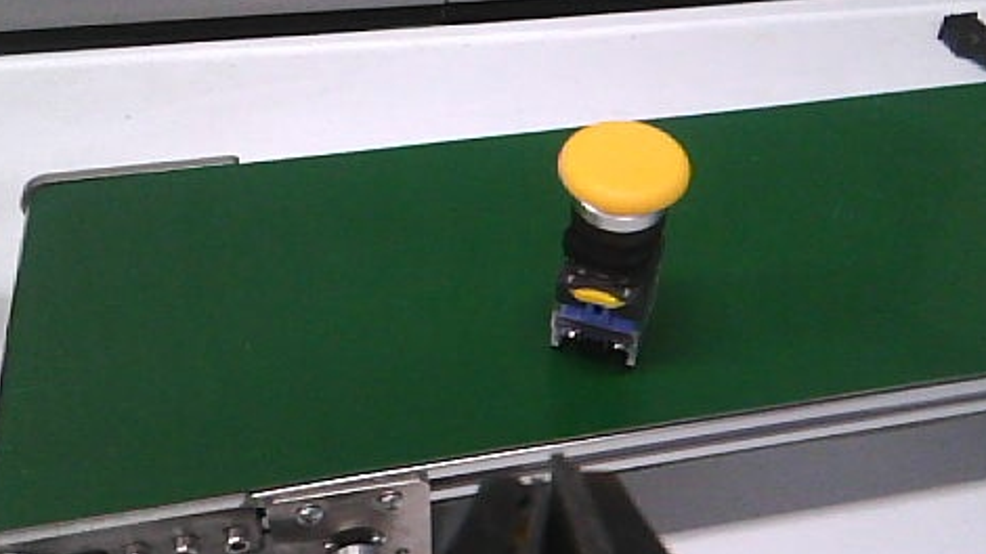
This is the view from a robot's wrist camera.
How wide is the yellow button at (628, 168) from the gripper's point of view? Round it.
about 4 cm
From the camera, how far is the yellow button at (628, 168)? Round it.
about 29 cm
